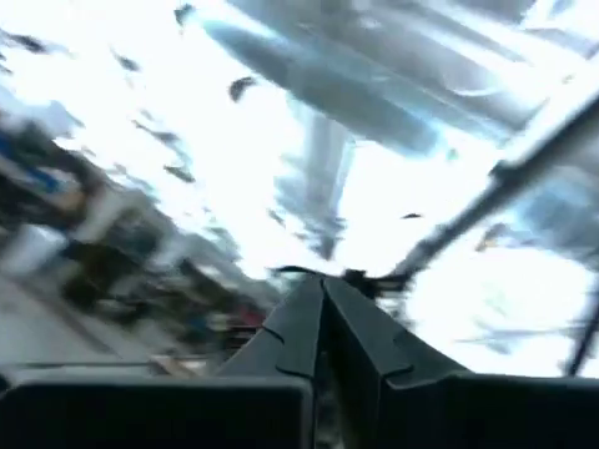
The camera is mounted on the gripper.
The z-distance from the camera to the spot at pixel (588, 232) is 2.39 meters.
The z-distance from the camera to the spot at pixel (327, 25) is 2.36 meters.
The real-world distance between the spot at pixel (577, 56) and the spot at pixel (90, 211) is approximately 4.77 meters.
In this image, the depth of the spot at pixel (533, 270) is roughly 3.39 meters.
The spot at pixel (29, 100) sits 4.05 meters from the camera.
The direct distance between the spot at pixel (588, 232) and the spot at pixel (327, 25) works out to 1.95 meters.
